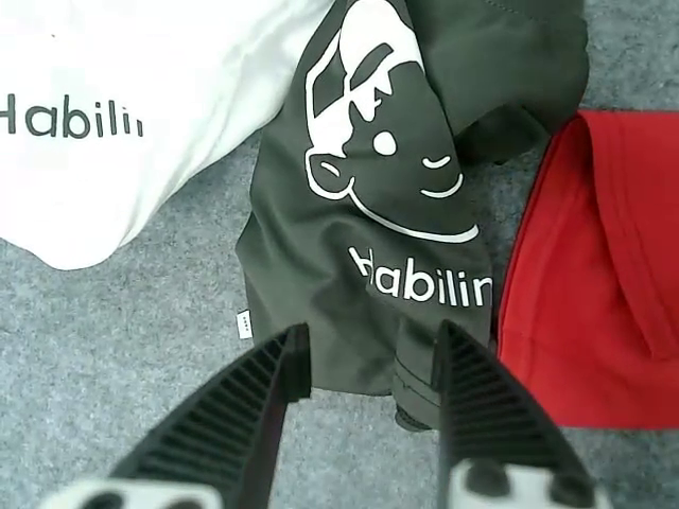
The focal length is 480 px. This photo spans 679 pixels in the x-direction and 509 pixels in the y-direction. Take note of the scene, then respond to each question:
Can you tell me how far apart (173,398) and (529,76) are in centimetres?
24.6

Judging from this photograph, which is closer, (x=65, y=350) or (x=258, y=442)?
(x=258, y=442)

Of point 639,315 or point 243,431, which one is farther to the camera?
point 639,315

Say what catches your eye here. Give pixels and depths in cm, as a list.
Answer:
- dark shirt (404,160): 21.6 cm
- white shirt (128,118): 21.8 cm

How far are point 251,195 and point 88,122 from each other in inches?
3.12

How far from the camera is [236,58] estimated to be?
0.705ft

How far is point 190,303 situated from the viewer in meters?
0.27

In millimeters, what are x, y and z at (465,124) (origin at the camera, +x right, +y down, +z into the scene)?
(59, -56, 212)

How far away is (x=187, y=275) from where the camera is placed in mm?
261

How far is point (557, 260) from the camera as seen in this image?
23.9 centimetres

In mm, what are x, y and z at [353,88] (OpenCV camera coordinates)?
(10, -72, 213)

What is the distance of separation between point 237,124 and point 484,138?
0.12 metres

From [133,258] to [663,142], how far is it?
0.27 meters

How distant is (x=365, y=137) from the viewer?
0.715 ft

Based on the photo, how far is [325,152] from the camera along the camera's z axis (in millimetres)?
227

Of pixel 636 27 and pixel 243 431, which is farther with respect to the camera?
pixel 636 27

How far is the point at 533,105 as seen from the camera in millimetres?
214

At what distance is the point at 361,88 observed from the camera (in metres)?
0.21
